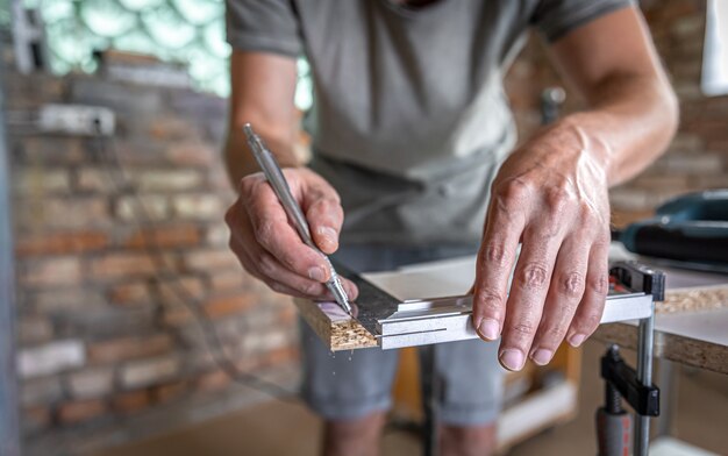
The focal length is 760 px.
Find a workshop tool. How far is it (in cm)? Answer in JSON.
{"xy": [292, 207], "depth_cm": 47.3}
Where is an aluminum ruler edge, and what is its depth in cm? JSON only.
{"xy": [452, 315], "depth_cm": 41.9}
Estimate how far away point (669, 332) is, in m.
0.45
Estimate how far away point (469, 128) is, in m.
0.70
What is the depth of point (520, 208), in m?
0.43
